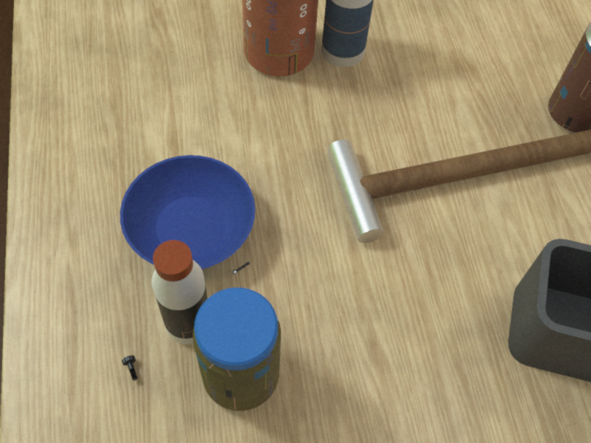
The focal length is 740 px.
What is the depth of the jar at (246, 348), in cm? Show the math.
Real span ≈ 6.6 cm
Edge pixels: (194, 347), (280, 350)
Apparent span = √((280 − 194)² + (350 − 347)²) = 86 px
Depth = focal length × real span ÷ apparent span = 740 × 6.6 ÷ 86 = 56.8 cm
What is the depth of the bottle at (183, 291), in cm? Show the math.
Real span ≈ 4.0 cm
Edge pixels: (156, 298), (204, 286)
Apparent span = √((204 − 156)² + (298 − 286)²) = 49 px
Depth = focal length × real span ÷ apparent span = 740 × 4.0 ÷ 49 = 60.4 cm
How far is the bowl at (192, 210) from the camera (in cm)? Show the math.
Real span ≈ 12.9 cm
Edge pixels: (121, 205), (254, 216)
Apparent span = √((254 − 121)² + (216 − 205)²) = 133 px
Depth = focal length × real span ÷ apparent span = 740 × 12.9 ÷ 133 = 71.8 cm
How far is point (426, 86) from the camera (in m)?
0.842
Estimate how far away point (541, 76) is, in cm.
85.5
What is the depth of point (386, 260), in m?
0.730
